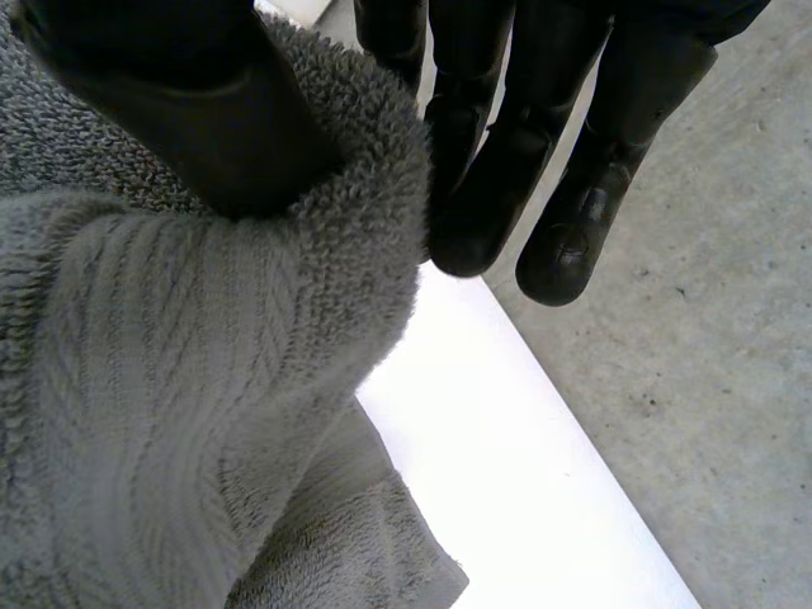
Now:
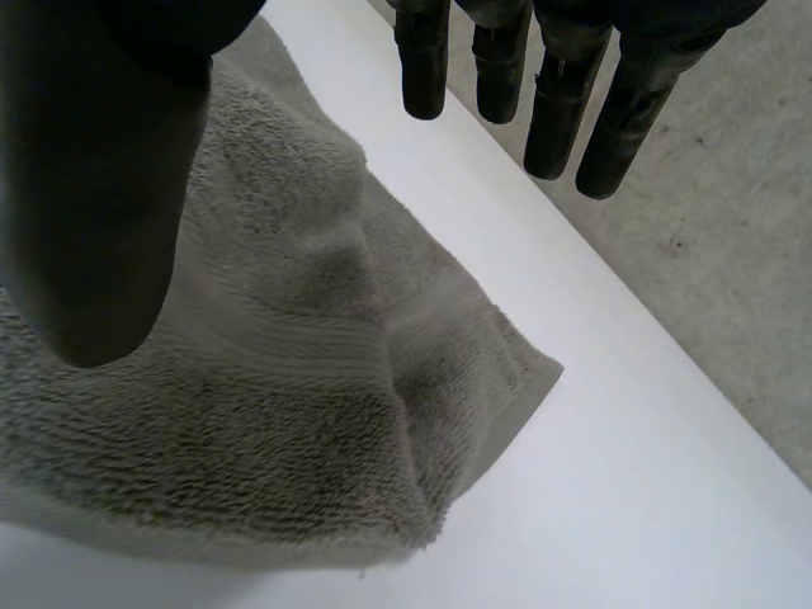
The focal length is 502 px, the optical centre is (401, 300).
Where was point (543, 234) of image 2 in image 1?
[498, 368]
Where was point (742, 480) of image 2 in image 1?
out of view
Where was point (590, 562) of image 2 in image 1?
out of view
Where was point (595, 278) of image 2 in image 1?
[552, 428]
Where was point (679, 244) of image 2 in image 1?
[652, 401]
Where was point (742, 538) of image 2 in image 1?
out of view
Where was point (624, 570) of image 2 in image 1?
out of view
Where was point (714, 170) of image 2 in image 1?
[696, 326]
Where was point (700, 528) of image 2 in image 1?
out of view
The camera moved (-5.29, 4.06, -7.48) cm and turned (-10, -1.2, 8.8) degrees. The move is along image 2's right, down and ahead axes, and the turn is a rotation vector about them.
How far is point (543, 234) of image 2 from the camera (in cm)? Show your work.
Match in image 1: (498, 368)
Lens distortion: small
With the camera's turn undone = (498, 368) rotated by (10, 1.2, -8.8) degrees = (511, 264)
Disparity in x = 511 − 543 = -32 px
Pixels from centre = 511 − 401 = 110 px
Depth = (focal length × move right − pixels from centre × move ahead) / disparity = (502 × (-5.29) − 110 × (-7.48)) / (-32) = (-2655.58 − (-822.8)) / (-32) = -1832.78 / (-32) = 57.3 cm
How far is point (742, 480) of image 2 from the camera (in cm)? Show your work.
Match in image 1: out of view, so can't triangulate
Depth ≈ 46.3 cm
